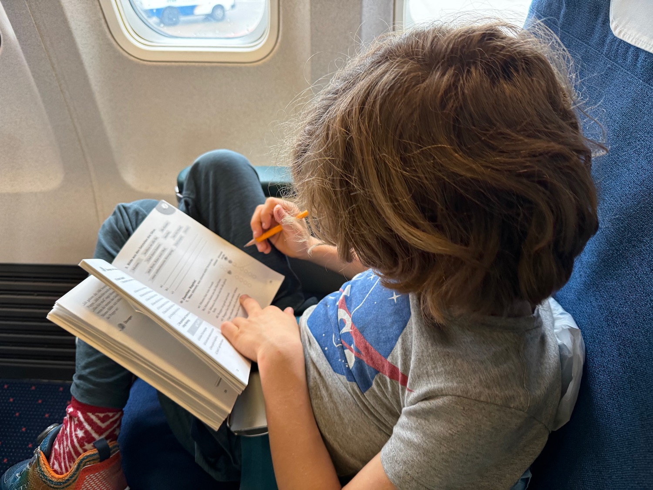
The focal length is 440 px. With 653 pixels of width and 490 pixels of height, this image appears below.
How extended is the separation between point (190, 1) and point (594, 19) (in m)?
1.11

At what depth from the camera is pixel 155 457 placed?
0.71m

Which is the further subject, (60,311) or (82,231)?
(82,231)

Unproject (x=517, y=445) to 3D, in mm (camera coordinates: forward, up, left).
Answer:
(483, -221, -210)

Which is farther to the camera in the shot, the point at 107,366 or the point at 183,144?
the point at 183,144

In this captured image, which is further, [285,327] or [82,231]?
[82,231]

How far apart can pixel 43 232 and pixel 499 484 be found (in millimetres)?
1556

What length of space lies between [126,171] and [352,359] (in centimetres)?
124

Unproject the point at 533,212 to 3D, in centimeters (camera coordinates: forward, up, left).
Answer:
(41, 3, -19)

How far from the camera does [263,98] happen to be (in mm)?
1375

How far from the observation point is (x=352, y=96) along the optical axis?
44cm

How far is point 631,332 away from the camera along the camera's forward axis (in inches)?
18.0

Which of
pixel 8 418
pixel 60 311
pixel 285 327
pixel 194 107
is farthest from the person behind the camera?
pixel 194 107

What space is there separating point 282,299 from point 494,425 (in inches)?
19.4

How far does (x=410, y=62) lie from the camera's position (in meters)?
0.43

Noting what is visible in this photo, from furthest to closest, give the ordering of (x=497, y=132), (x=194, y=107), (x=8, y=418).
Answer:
(x=194, y=107)
(x=8, y=418)
(x=497, y=132)

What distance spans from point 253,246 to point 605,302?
583 mm

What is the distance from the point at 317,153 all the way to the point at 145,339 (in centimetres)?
36

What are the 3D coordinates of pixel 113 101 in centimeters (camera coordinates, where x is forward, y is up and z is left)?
(139, 45, 67)

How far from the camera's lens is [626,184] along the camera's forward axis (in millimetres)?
509

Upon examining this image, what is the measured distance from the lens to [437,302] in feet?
1.51

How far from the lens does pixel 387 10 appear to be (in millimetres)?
1196

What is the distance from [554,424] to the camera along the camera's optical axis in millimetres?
513
